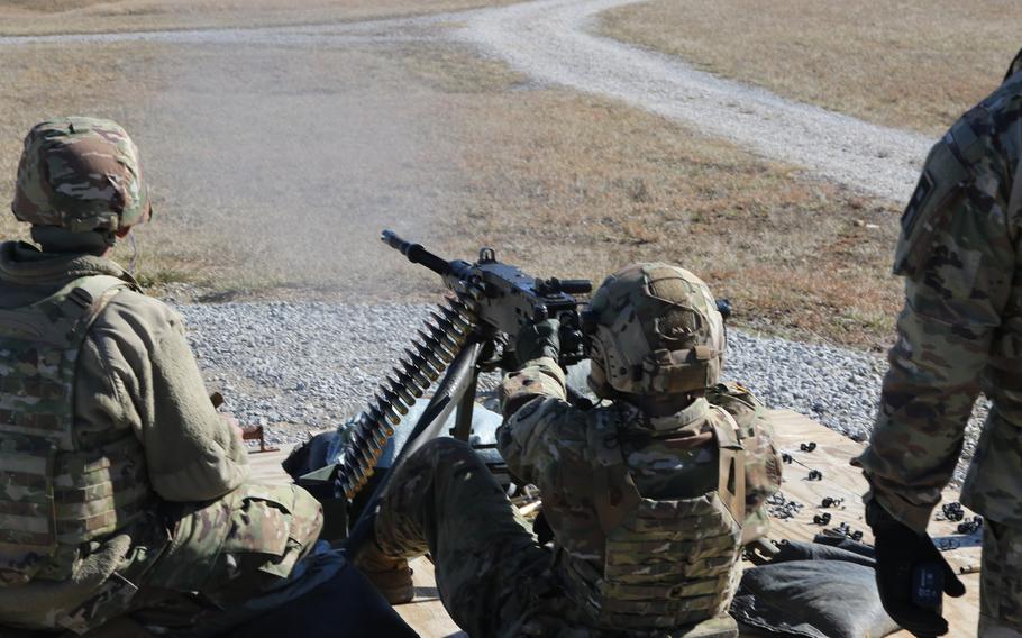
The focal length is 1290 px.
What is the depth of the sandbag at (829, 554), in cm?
427.3
